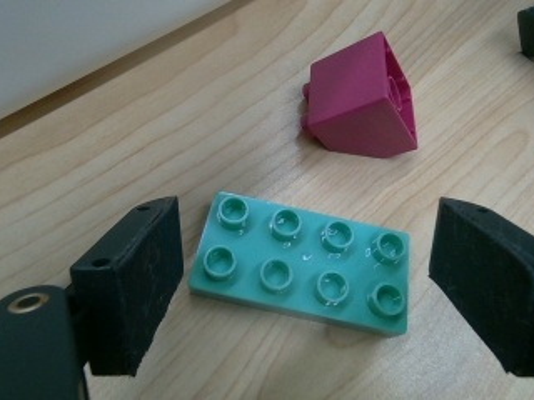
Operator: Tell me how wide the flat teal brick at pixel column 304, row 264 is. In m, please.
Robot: around 0.030 m
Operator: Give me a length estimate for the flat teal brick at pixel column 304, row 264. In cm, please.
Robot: around 6.2 cm
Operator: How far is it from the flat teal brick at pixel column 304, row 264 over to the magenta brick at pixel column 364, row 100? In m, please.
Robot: around 0.055 m
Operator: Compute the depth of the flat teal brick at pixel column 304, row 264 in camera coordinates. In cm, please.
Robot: around 10.7 cm
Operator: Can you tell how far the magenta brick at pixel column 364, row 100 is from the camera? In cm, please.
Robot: around 11.6 cm
